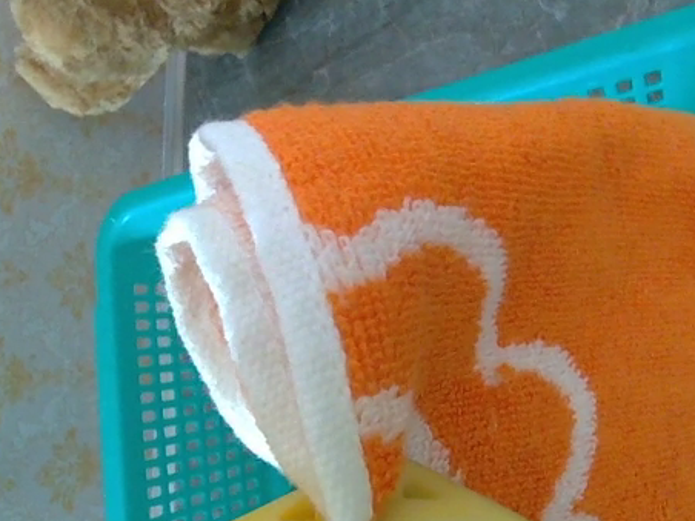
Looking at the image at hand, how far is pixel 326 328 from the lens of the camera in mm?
66

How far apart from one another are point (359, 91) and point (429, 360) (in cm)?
33.8

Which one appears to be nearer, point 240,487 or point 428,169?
point 428,169

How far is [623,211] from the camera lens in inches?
4.43

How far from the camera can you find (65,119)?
458mm

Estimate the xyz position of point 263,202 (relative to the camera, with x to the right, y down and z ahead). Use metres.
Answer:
(-0.009, -0.006, 0.067)

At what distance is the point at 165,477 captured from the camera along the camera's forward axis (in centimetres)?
33.9

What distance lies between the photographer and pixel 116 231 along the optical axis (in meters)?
0.343

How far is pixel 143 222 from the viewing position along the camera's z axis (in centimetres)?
34.2

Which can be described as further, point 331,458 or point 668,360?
point 668,360

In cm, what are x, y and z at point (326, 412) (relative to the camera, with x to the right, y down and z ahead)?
(-0.2, 1.7, 6.6)

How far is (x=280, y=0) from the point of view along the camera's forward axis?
1.442ft

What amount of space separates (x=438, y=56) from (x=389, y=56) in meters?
0.034

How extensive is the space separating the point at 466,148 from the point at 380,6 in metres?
0.347

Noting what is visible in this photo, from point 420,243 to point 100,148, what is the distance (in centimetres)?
46.5

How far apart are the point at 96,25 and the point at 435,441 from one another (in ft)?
0.971

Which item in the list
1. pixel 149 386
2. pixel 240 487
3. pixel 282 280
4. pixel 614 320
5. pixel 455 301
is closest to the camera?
pixel 282 280

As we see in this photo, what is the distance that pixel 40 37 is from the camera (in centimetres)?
30.6

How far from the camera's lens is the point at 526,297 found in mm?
98

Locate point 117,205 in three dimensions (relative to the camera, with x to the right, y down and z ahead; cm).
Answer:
(-13.1, -3.1, 34.5)

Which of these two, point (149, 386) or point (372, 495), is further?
point (149, 386)

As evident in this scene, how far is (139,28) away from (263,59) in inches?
5.05

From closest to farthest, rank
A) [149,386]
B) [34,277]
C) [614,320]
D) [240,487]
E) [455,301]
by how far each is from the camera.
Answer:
[455,301] → [614,320] → [149,386] → [240,487] → [34,277]
